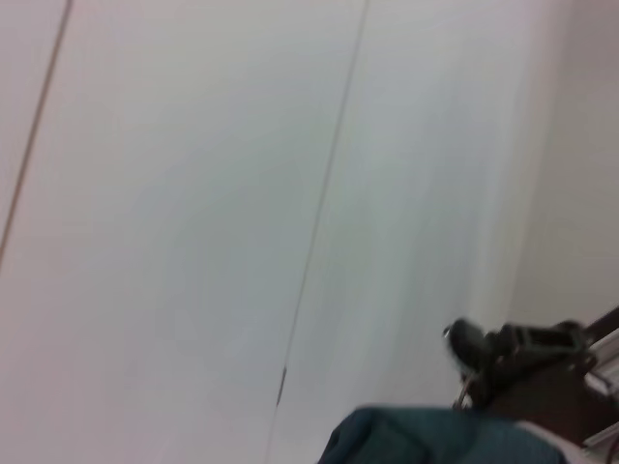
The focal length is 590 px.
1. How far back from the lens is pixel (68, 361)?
44.0cm.
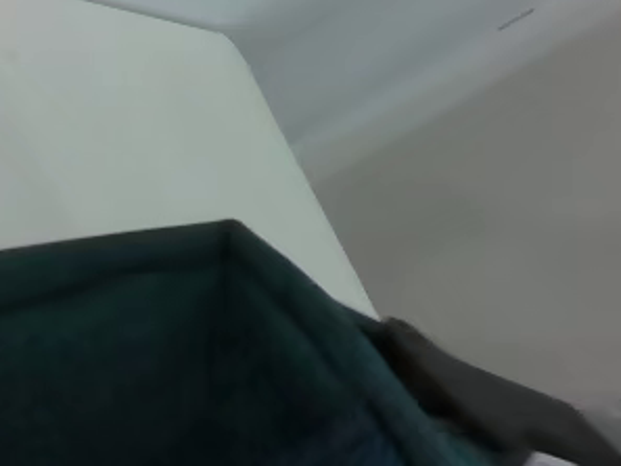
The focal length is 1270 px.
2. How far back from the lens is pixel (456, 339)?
155.4cm.
